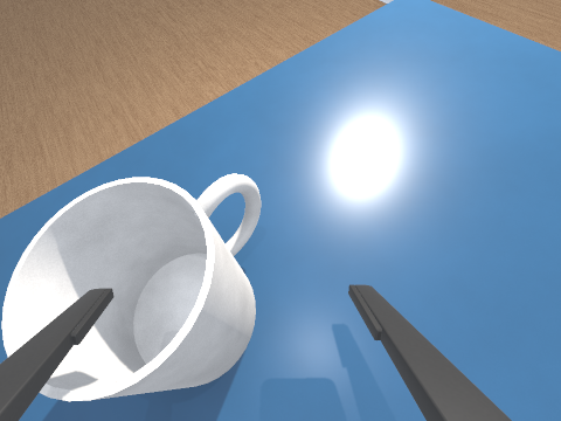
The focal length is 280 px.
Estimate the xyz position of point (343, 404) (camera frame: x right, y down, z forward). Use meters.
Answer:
(0.033, 0.106, 0.161)

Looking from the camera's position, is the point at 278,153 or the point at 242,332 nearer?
the point at 242,332

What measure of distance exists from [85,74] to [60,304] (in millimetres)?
2134

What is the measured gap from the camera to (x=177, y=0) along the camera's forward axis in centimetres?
201.1

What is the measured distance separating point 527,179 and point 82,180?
1.208 ft

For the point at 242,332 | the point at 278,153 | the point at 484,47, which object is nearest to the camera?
the point at 242,332

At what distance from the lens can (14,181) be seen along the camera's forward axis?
1.277m

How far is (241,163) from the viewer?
0.821 ft

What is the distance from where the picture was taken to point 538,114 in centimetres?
24.8

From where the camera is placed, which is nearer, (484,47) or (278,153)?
(278,153)

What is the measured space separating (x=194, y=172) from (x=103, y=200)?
0.405ft

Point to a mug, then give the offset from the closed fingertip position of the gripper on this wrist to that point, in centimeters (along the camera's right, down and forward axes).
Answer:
(147, 285), offset (-7.8, 2.3, 8.6)

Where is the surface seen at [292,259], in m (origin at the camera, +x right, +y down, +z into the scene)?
(0.007, 0.035, 0.203)

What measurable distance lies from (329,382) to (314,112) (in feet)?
0.715

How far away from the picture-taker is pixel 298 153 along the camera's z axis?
0.250m

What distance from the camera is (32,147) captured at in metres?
1.387

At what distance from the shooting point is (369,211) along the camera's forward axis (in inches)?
8.55

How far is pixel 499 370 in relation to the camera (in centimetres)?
16.5
